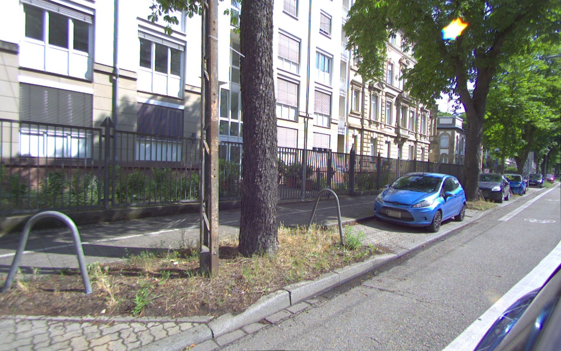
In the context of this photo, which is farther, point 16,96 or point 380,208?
point 16,96

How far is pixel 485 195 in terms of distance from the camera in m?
14.9

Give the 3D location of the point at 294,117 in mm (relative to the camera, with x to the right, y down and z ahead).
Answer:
(1198, -3543, 19617)

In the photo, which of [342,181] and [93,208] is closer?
[93,208]

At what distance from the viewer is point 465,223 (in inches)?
346

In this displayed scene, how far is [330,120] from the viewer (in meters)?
22.3

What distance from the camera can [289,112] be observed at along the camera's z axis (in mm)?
19199

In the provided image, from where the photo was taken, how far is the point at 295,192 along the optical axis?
1342 cm

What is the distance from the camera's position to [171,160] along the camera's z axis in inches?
540

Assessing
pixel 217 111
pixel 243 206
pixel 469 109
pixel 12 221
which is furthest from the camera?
pixel 469 109

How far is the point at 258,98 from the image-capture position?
409cm

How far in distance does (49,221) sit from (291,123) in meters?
15.0

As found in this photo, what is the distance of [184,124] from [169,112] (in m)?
0.86

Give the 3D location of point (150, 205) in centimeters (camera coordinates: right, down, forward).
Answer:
(-314, 81, 722)

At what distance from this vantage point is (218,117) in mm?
3484

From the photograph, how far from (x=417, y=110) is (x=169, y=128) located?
30114 millimetres

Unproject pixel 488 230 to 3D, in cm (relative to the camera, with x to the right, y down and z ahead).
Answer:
(567, 149, 775)

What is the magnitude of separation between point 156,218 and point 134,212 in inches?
20.8

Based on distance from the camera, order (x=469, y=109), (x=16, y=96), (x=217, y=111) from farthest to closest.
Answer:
(x=469, y=109), (x=16, y=96), (x=217, y=111)

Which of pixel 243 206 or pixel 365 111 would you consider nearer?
pixel 243 206

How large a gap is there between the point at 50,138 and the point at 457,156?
52090 millimetres

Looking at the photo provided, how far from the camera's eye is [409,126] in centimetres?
3262

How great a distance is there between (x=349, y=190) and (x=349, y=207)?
4086 millimetres
